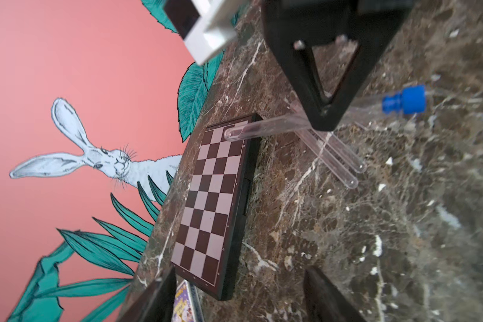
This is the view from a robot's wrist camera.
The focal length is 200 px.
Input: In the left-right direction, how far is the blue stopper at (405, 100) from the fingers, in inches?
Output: right by 4.0
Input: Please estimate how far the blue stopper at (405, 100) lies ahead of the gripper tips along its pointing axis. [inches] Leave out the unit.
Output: 2.4
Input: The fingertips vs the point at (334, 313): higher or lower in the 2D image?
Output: higher
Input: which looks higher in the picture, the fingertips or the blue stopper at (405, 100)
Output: the blue stopper at (405, 100)
